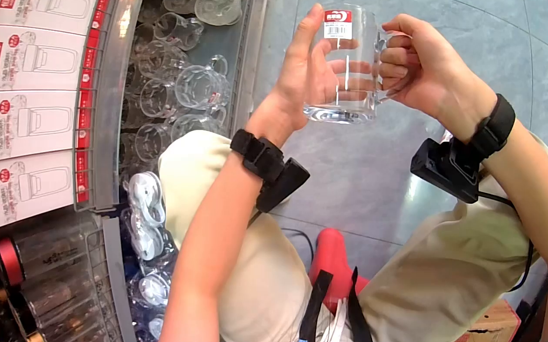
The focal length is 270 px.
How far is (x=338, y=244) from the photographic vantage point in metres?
0.739

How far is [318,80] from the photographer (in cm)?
28.5

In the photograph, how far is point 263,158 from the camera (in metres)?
0.269

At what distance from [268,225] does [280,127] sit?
0.160 metres

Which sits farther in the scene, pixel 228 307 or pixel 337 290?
pixel 337 290

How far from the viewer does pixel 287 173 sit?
30.6 cm

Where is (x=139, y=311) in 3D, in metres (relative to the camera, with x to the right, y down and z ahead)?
(-0.350, 0.354, 0.554)

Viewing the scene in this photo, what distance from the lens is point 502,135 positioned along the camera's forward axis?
0.506 ft

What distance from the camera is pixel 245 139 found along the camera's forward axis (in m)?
0.254

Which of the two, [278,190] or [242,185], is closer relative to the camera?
[242,185]

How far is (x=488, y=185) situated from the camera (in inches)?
9.97

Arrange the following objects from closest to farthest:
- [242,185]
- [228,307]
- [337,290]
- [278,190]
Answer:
1. [242,185]
2. [278,190]
3. [228,307]
4. [337,290]

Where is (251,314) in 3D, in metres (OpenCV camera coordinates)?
(-0.033, 0.210, 0.351)

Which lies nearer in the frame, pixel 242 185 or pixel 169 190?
pixel 242 185

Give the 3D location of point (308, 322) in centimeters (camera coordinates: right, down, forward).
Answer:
(6.0, 25.6, 39.8)

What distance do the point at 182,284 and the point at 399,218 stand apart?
681mm

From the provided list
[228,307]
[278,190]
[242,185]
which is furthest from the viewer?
[228,307]

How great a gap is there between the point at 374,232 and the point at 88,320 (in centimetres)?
79.0

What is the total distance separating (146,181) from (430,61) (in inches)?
18.94

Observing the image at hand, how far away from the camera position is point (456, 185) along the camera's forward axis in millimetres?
198

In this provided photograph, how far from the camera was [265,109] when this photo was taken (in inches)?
10.16

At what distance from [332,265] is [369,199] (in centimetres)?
24.9

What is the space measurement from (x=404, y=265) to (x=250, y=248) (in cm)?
23.0
